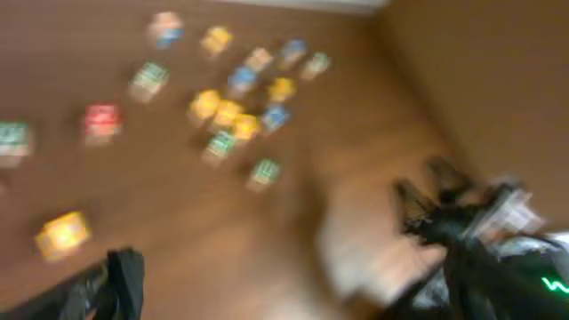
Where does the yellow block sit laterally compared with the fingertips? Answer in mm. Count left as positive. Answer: 266
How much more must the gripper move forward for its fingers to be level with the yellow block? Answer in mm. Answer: 198
